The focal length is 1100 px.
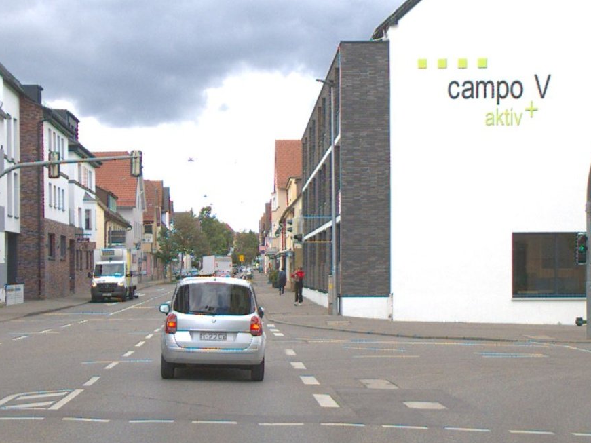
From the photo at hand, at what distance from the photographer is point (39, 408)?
13.0m

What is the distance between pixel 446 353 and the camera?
78.5ft

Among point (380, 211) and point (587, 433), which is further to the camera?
point (380, 211)

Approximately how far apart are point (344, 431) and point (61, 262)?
184ft

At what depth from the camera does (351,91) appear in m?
39.8

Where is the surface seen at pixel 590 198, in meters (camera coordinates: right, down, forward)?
(10.52, -0.77, 39.66)

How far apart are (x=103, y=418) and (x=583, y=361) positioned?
41.7 feet

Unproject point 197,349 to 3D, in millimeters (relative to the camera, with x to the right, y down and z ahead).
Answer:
(-1474, 1836, 16419)

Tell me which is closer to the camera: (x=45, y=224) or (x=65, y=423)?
(x=65, y=423)

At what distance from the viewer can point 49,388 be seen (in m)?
15.6

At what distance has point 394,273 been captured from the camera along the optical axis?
3938 centimetres

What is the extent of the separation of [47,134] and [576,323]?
114 feet

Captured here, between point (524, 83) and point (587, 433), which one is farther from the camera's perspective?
point (524, 83)

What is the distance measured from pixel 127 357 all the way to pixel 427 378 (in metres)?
6.47

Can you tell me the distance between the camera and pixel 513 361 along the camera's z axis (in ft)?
72.0

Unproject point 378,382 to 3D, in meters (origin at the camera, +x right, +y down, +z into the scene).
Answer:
(1.35, 2.48, 17.73)

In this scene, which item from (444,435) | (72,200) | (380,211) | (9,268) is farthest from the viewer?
(72,200)

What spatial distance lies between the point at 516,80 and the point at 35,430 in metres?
31.2

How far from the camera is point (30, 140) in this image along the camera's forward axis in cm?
6066

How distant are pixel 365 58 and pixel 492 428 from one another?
28.8m

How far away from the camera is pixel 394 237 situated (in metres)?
39.5

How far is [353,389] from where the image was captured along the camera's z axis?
16250mm

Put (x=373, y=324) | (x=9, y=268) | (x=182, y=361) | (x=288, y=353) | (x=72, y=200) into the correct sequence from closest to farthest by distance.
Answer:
1. (x=182, y=361)
2. (x=288, y=353)
3. (x=373, y=324)
4. (x=9, y=268)
5. (x=72, y=200)
